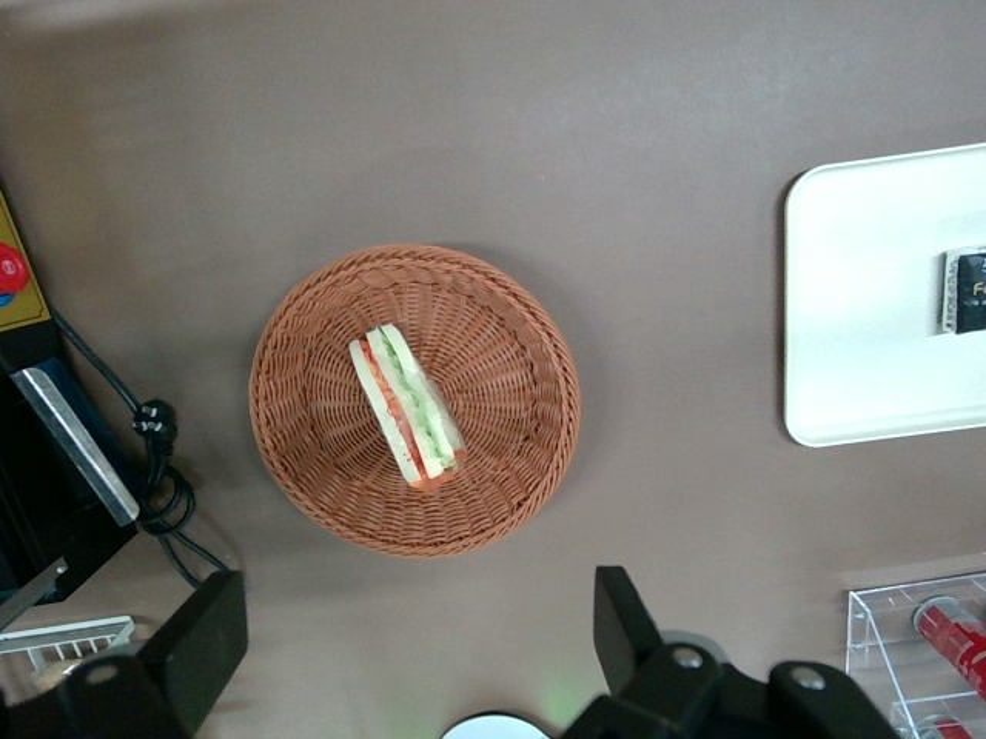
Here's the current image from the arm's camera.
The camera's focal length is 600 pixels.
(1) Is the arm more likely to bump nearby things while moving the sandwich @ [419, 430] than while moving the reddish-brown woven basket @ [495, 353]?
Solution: no
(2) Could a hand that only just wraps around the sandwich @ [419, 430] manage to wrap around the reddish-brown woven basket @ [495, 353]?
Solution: no
